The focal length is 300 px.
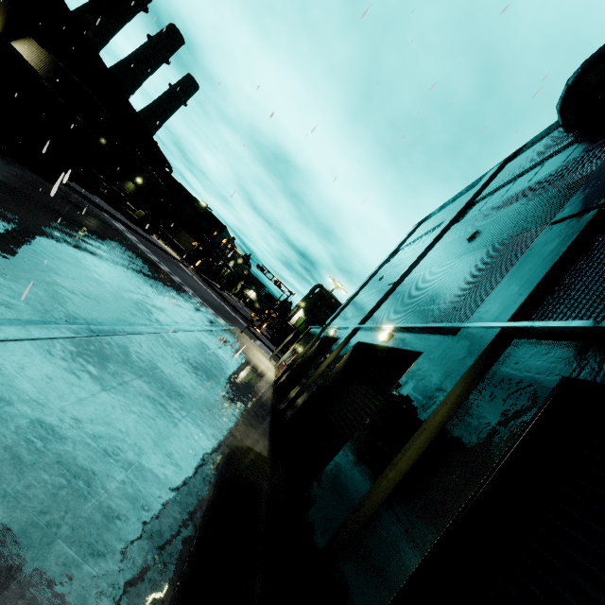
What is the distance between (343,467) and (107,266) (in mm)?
12613

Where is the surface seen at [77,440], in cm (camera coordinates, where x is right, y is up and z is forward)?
(-283, -174, 382)

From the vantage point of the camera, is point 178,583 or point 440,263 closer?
point 178,583

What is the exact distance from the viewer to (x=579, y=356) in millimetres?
3186

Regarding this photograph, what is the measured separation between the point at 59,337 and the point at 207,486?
12.0 feet

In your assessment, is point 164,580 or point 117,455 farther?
point 117,455

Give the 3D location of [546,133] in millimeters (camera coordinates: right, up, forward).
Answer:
(9170, 6332, 11352)

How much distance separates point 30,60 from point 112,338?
33478 millimetres

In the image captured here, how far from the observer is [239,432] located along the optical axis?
8.16 metres

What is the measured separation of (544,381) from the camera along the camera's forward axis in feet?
10.8

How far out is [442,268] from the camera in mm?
9375

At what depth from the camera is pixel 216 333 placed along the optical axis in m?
18.2

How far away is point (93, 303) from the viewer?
8445 millimetres

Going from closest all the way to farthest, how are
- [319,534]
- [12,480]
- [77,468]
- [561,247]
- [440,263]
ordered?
1. [12,480]
2. [77,468]
3. [319,534]
4. [561,247]
5. [440,263]

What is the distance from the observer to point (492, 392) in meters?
3.80

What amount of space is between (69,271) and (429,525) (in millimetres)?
10688

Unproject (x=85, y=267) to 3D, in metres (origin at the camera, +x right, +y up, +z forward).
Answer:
(-7.52, 1.20, 10.48)

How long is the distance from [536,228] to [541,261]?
6.86 feet

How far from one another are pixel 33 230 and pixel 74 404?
840 centimetres

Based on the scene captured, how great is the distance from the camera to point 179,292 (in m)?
22.2

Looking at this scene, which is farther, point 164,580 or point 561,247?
point 561,247

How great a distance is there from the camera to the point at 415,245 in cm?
1739

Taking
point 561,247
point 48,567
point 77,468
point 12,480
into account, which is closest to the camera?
point 48,567
